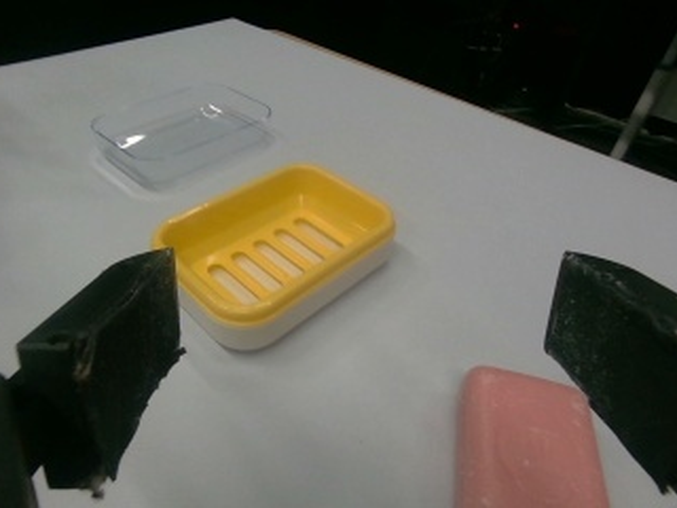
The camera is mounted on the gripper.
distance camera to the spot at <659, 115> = 158 centimetres
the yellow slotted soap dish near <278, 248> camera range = 29 centimetres
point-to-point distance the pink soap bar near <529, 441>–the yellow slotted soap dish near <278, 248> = 17 centimetres
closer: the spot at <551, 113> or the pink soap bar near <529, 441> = the pink soap bar near <529, 441>
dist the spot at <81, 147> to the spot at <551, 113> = 158 centimetres
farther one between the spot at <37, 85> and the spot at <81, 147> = the spot at <37, 85>
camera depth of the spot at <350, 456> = 21 centimetres
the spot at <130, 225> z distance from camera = 31 centimetres
